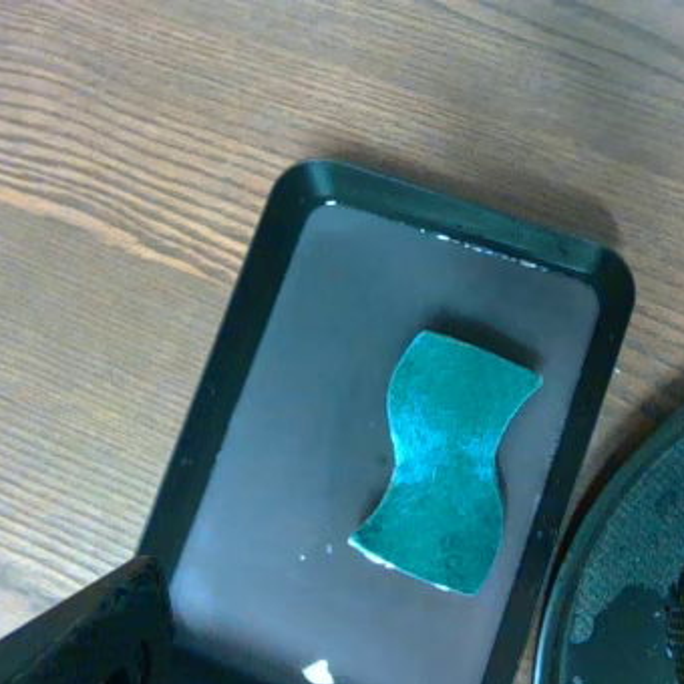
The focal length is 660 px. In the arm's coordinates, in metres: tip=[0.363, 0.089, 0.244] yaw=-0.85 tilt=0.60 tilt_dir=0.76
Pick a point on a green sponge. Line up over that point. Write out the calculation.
Green sponge: at (429, 534)
Spot straight below the gripper: (431, 498)
Gap right in the picture ≈ 0.000 m
Gap up in the picture ≈ -0.017 m
Picture right, in the arm's axes = (cos(yaw), sin(yaw)) = (cos(-0.85), sin(-0.85)) = (0.660, -0.751)
Picture up, in the arm's axes = (-sin(yaw), cos(yaw)) = (0.751, 0.660)
Move = gap right · picture right + gap up · picture up = 0.000 · (0.660, -0.751) + (-0.017) · (0.751, 0.660) = (-0.013, -0.011) m
New position = tip + move = (0.363, 0.089) + (-0.013, -0.011) = (0.350, 0.078) m
Distance to move = √((-0.013)² + (-0.011)²) = 0.017 m
Already lined up (within 0.02 m)? 0.017 < 0.02, so yes
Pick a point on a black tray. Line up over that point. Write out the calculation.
Black tray: at (381, 262)
Spot straight below the gripper: (431, 498)
Gap right in the picture ≈ -0.029 m
Gap up in the picture ≈ 0.125 m
Picture right, in the arm's axes = (cos(yaw), sin(yaw)) = (cos(-0.85), sin(-0.85)) = (0.660, -0.751)
Picture up, in the arm's axes = (-sin(yaw), cos(yaw)) = (0.751, 0.660)
Move = gap right · picture right + gap up · picture up = -0.029 · (0.660, -0.751) + 0.125 · (0.751, 0.660) = (0.075, 0.104) m
New position = tip + move = (0.363, 0.089) + (0.075, 0.104) = (0.438, 0.193) m
Distance to move = √(0.075² + 0.104²) = 0.128 m
Already lined up (within 0.02 m)? 0.128 ≥ 0.02, so no
